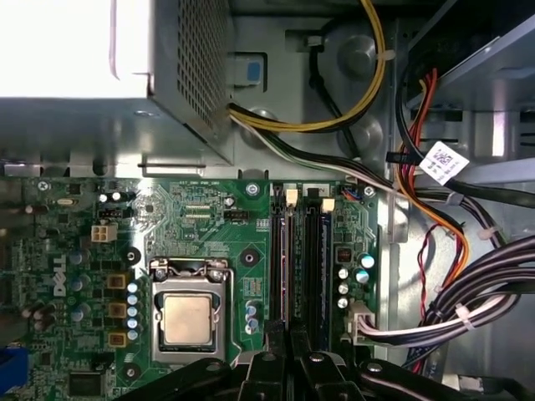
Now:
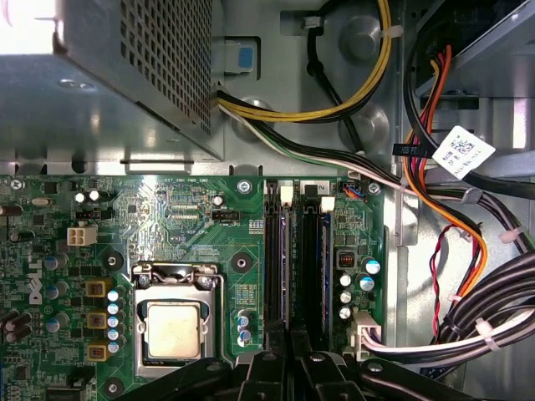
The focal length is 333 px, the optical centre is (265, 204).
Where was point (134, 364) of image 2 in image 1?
[150, 350]
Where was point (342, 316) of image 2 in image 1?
[340, 305]
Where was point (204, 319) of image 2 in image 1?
[215, 309]
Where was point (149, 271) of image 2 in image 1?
[165, 266]
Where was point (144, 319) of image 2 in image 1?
[160, 309]
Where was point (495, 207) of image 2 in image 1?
[474, 209]
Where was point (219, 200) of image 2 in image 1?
[230, 201]
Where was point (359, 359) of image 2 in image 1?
[355, 345]
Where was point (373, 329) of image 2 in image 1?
[368, 316]
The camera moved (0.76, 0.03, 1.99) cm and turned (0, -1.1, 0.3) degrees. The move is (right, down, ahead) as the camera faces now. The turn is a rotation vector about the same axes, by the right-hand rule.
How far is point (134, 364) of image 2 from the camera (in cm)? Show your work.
Match in image 1: (150, 350)
Lens distortion: small
With the camera's turn undone = (150, 350) rotated by (0, 1.1, -0.3) degrees = (158, 350)
Disparity in x = 158 - 134 = 24 px
Pixels from centre = 158 - 265 = -107 px
Depth = (focal length * move right - pixels from centre * move ahead) / disparity = (333 * 0.76 - (-107) * 1.99) / 24 = (253.08 - (-212.93)) / 24 = 466.01 / 24 = 19.4 cm
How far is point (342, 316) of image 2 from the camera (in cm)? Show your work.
Match in image 1: (340, 305)
Lens distortion: small
With the camera's turn undone = (340, 305) rotated by (0, 1.1, -0.3) degrees = (347, 305)
Disparity in y = 305 - 316 = -11 px
Pixels from centre = 305 - 204 = 101 px
Depth = (focal length * move down - pixels from centre * move ahead) / disparity = (333 * 0.03 - 101 * 1.99) / (-11) = (9.99 - 200.99) / (-11) = -191 / (-11) = 17.4 cm
